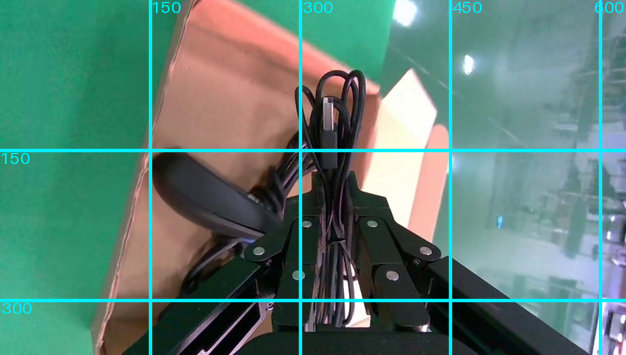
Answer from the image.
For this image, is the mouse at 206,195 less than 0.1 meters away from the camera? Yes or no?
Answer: No
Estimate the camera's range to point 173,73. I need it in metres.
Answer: 0.24
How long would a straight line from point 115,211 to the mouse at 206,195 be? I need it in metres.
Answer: 0.06
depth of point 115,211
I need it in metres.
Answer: 0.23
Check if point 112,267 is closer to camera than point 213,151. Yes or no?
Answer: Yes
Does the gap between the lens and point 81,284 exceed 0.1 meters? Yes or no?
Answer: Yes
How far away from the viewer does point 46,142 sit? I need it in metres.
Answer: 0.20
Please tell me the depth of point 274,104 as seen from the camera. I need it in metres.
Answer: 0.29
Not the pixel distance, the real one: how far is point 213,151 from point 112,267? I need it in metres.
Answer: 0.11
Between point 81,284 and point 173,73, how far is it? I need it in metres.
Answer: 0.16
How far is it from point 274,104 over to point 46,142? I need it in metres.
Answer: 0.17
